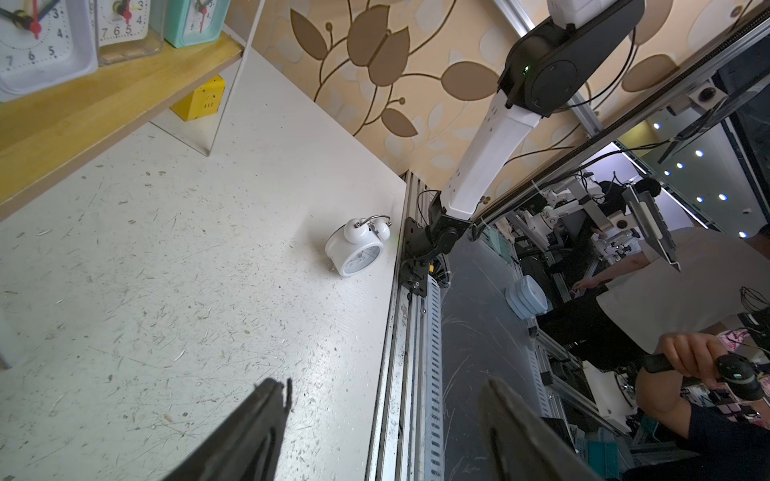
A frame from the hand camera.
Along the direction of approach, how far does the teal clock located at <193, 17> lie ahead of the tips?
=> 22.1 centimeters
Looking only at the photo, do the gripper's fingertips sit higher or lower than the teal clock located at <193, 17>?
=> lower
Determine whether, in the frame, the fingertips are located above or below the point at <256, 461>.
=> above
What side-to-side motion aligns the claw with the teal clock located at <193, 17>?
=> 16.1 centimeters left
